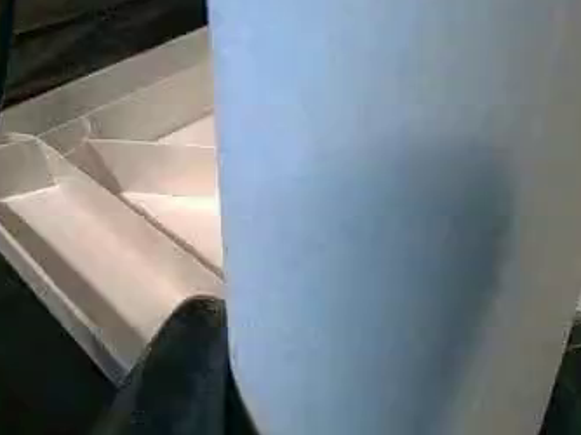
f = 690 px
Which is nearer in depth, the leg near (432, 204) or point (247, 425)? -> leg near (432, 204)
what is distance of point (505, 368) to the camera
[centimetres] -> 6.6
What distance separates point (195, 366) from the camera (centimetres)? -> 8.0
